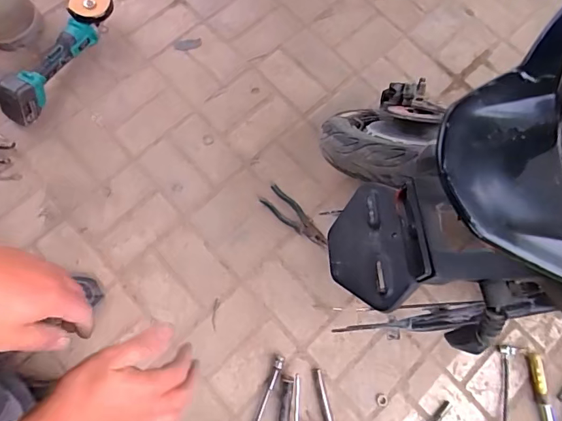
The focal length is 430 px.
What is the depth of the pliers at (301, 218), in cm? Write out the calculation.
Opposite edges: (271, 190), (326, 240)
Real size across the view ≈ 17.6 cm
Apparent size = √((326 - 271)² + (240 - 190)²) = 74 px
Distance from the camera = focal length · real size / apparent size = 430 · 17.6 / 74 = 102.3 cm
